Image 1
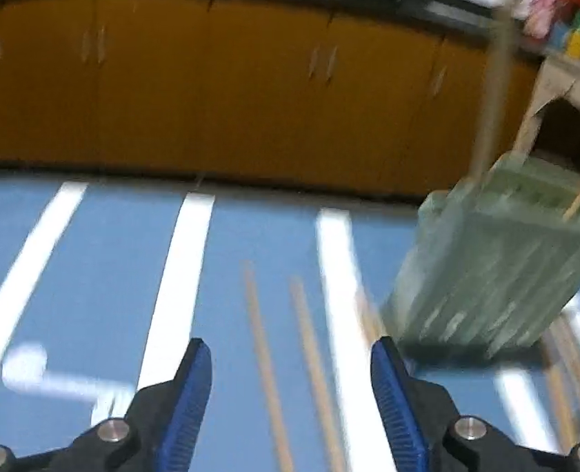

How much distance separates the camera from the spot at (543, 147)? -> 144.1 centimeters
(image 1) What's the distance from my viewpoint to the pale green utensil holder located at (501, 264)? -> 23.8 centimeters
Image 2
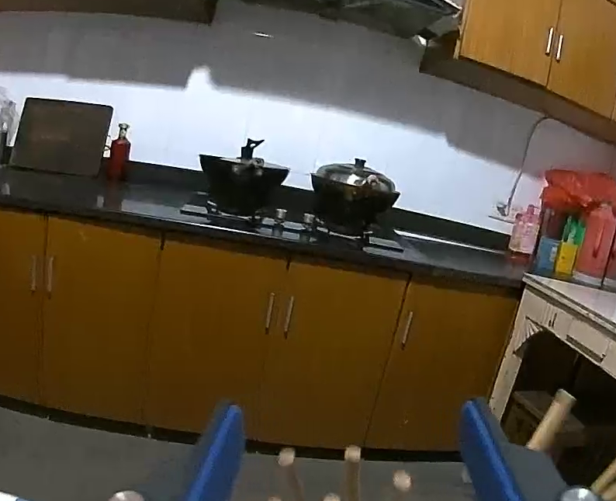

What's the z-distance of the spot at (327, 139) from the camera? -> 194.9 centimeters
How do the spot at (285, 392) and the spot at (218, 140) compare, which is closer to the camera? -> the spot at (285, 392)
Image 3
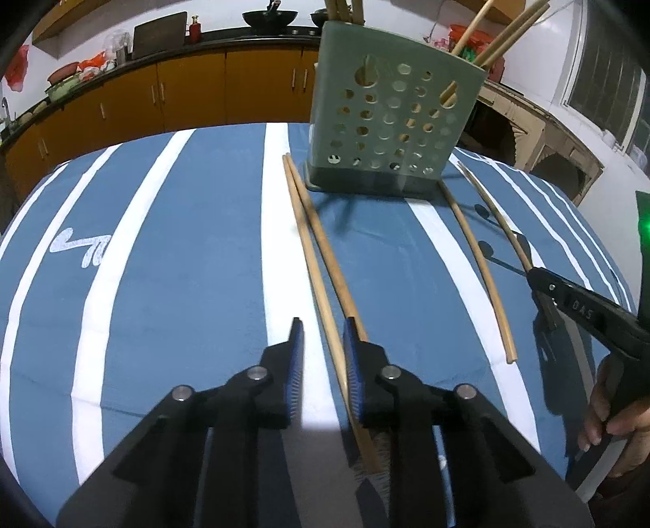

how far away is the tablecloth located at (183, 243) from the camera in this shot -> 15.8 centimeters
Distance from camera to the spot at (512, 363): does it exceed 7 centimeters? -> yes
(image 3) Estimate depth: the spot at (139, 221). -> 16.6 centimeters
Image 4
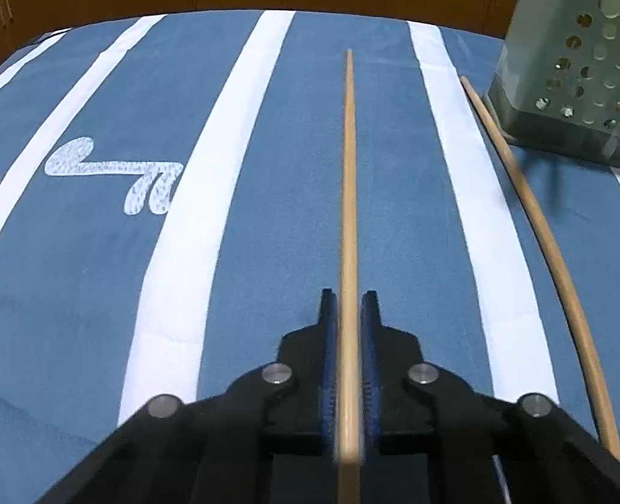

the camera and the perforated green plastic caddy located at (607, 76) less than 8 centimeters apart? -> no
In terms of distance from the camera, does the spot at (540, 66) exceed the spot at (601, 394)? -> yes
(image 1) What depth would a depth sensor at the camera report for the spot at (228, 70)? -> 132.3 centimeters
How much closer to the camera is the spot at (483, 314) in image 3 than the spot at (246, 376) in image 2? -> 135.1 centimeters
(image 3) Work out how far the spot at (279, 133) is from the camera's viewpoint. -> 28.8 centimeters
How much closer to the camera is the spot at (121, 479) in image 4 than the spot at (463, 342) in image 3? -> 8.7 centimeters
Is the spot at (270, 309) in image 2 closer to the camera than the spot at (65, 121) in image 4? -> no
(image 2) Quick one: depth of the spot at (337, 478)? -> 151.0 centimeters
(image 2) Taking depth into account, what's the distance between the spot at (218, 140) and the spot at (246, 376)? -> 95.8 centimeters
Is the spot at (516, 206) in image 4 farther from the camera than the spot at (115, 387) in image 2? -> no
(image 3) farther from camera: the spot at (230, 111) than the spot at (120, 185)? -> yes
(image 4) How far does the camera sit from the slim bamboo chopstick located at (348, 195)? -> 16.2 centimeters
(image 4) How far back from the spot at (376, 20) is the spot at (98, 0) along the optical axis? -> 81.0 centimeters
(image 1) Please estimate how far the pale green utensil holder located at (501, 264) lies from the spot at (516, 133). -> 149.4 centimeters
